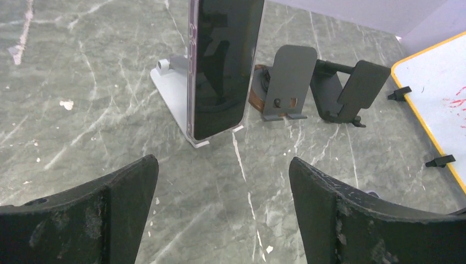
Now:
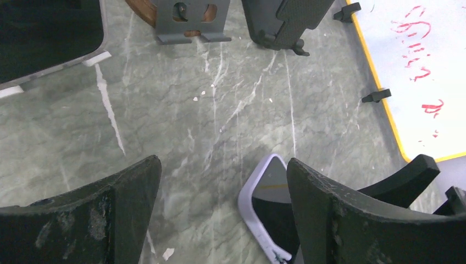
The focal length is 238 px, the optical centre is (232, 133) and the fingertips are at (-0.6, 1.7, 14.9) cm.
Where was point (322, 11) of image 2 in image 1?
[372, 95]
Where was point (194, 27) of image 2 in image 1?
[284, 111]
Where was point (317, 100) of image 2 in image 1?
[377, 161]
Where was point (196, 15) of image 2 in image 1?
[285, 104]
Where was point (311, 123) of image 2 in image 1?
[373, 179]
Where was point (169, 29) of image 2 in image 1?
[270, 112]
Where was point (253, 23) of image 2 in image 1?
[321, 107]
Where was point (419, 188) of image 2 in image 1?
out of view
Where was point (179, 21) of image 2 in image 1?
[276, 108]
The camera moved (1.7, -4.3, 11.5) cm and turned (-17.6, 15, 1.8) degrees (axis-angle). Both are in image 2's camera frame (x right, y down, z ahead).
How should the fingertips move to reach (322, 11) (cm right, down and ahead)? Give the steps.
In image 1: (372, 95)
Lens distortion: small, but there's too little parallax to triangulate reliably
Depth by eye ≈ 25.6 cm
Right of the camera ≈ 9.8 cm
Down from the camera ≈ -13.3 cm
Offset = (right, down, depth) - fingertips = (9.8, -13.3, 25.6) - (-0.6, 1.7, 14.9) = (10.4, -15.0, 10.7) cm
Would the fingertips close on that exact spot? no
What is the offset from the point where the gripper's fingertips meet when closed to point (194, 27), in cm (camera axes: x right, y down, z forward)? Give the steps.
In image 1: (284, 111)
Lens distortion: small
Corrected for the turn = (284, 111) rotated by (17.6, -15, -1.8) degrees = (220, 33)
Parallax in x = 220 - 194 = 26 px
Pixels from centre = 220 - 232 = -12 px
Depth = (focal length × move right - pixels from centre × move ahead) / parallax = (238 × 1.7 - (-12) × 11.5) / 26 = (404.6 - (-138)) / 26 = 542.6 / 26 = 20.9 cm
Right of the camera = (x - centre x) × depth / focal length = (194 - 232) × 20.9 / 238 = -3.3 cm
Down from the camera = (y - centre y) × depth / focal length = (27 - 133) × 20.9 / 238 = -9.3 cm
Offset = (right, down, depth) - fingertips = (-3.3, -9.3, 20.9) - (-0.6, 1.7, 14.9) = (-2.7, -11.0, 6.0) cm
Would the fingertips close on that exact spot? no
